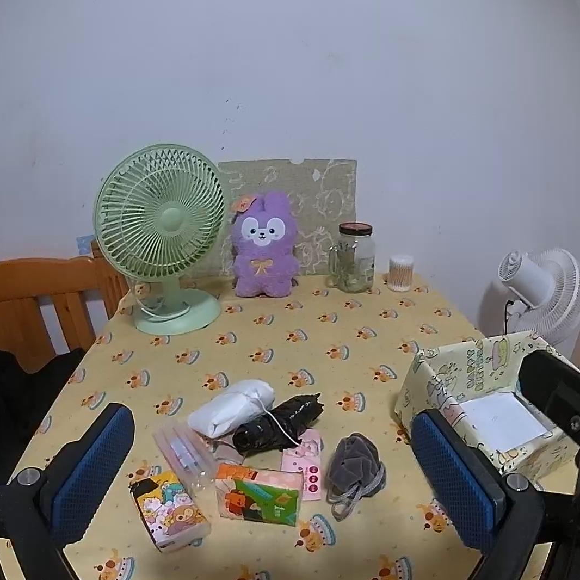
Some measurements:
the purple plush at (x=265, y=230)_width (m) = 0.122
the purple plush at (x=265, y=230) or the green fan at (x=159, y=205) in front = green fan
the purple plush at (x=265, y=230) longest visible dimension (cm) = 21.6
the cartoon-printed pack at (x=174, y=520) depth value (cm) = 23.7
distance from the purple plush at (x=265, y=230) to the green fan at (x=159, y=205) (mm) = 272
